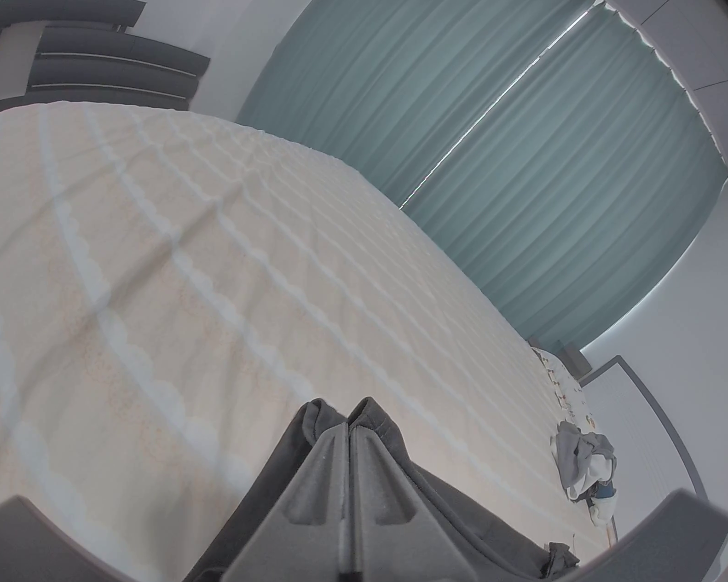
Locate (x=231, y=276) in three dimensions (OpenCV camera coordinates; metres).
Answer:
(-0.115, -0.014, 0.190)

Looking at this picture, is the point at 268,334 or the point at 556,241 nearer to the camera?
the point at 268,334

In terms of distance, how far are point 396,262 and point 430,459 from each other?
38.6 cm

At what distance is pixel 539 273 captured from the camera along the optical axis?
4.622ft

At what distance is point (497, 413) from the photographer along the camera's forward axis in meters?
0.354

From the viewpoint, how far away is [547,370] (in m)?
1.101

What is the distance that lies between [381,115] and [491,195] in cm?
87.0

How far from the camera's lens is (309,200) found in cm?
43.7

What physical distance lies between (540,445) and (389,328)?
0.479 metres

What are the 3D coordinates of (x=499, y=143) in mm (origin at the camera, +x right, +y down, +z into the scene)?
(836, -912, 1236)

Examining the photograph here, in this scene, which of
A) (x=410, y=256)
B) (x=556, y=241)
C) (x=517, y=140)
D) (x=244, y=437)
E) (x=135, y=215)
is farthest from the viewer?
(x=556, y=241)

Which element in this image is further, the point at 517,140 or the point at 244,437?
the point at 517,140

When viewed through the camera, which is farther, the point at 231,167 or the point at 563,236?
the point at 563,236

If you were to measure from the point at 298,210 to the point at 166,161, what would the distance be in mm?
206

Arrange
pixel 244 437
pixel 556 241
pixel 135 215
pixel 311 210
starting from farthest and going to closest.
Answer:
pixel 556 241 → pixel 311 210 → pixel 135 215 → pixel 244 437

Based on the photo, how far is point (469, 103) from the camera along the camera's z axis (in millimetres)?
1202

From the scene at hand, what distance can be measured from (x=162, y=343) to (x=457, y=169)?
1652 mm

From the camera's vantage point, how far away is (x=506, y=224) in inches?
54.77

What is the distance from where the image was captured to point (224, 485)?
89mm

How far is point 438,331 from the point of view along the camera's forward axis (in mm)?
412

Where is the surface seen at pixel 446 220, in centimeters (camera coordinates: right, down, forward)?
(54.0, -46.5, 150.4)

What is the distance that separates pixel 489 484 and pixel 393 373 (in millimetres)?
192

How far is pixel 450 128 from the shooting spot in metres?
1.295
